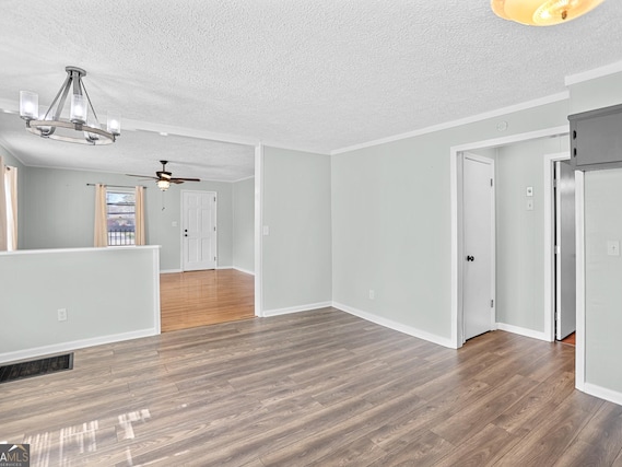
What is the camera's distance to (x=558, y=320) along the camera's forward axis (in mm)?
3718

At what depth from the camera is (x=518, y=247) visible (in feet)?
13.2

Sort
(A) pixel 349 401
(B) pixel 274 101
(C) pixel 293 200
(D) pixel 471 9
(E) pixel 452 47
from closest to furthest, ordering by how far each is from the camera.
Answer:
(D) pixel 471 9
(E) pixel 452 47
(A) pixel 349 401
(B) pixel 274 101
(C) pixel 293 200

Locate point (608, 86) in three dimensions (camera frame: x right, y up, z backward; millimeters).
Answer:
(2154, 1061, -2354)

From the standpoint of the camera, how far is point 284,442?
1981 millimetres

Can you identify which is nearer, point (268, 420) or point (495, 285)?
point (268, 420)

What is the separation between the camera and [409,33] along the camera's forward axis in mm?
1902

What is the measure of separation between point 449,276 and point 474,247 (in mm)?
580

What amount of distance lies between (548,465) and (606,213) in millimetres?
1801

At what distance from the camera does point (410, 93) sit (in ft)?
9.16

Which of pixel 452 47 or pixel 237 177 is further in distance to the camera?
pixel 237 177

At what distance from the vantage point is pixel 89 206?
24.8 ft

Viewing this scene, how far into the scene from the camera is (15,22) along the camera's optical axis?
1800 millimetres

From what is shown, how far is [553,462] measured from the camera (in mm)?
1824

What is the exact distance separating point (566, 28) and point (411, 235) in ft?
8.04

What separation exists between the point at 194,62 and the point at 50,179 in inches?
272

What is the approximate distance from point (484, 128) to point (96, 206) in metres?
8.04

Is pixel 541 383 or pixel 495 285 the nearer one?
pixel 541 383

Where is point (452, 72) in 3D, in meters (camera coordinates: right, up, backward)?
(1.05, 1.19, -2.41)

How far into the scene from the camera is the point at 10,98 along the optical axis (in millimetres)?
2944

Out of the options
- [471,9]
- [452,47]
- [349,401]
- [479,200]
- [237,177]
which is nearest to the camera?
[471,9]

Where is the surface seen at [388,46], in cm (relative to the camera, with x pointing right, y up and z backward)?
(49, 118, -205)

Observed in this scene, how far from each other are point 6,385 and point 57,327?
0.76 m
